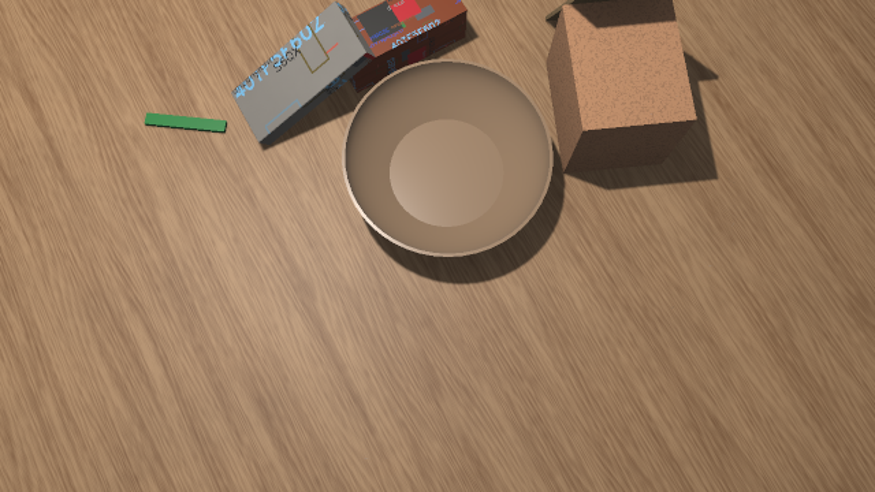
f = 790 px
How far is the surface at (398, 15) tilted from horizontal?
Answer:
0°
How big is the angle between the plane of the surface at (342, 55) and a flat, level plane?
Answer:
27°
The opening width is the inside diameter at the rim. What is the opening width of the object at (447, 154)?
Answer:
160 mm
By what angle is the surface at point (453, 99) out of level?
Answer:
42°
